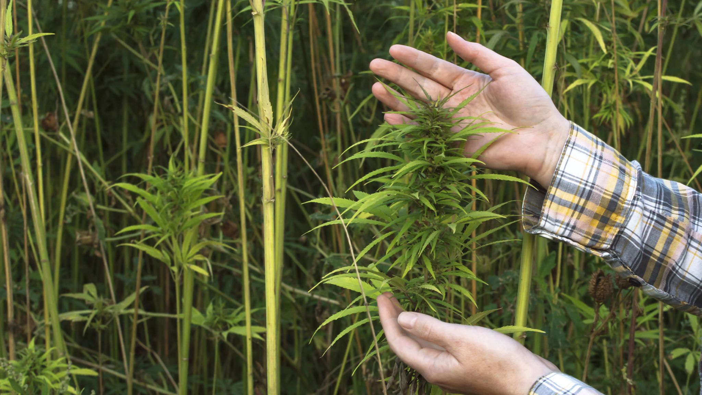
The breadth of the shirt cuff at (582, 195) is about 0.10 metres.
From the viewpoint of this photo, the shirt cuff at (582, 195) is 0.84 metres away.
